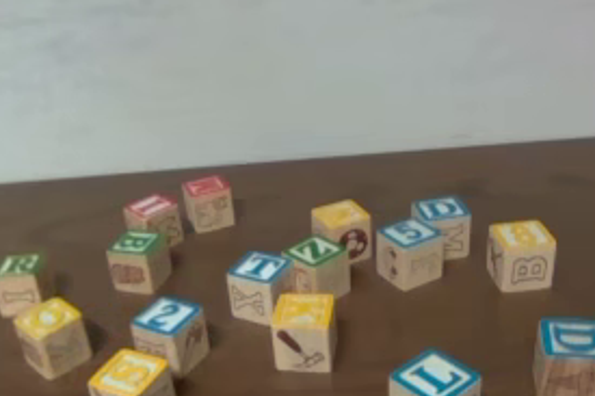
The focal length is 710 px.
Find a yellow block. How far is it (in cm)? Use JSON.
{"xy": [53, 312], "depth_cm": 39.6}
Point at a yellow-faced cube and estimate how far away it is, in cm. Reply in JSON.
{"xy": [133, 384], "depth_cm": 33.6}
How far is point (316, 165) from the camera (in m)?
0.606
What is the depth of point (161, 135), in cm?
62.1
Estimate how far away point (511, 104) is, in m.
0.584
